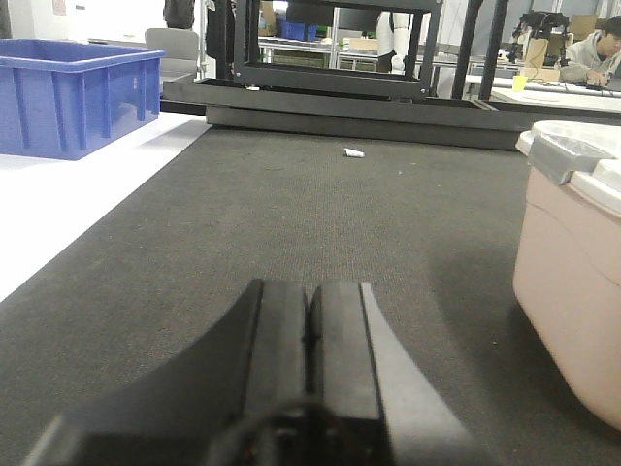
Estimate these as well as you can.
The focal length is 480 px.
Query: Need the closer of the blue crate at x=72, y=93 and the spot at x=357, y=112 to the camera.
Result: The blue crate at x=72, y=93
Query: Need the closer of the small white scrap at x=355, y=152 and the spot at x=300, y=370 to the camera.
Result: The spot at x=300, y=370
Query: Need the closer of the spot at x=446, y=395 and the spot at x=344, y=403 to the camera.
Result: The spot at x=344, y=403
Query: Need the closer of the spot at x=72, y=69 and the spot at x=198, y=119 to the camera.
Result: The spot at x=72, y=69
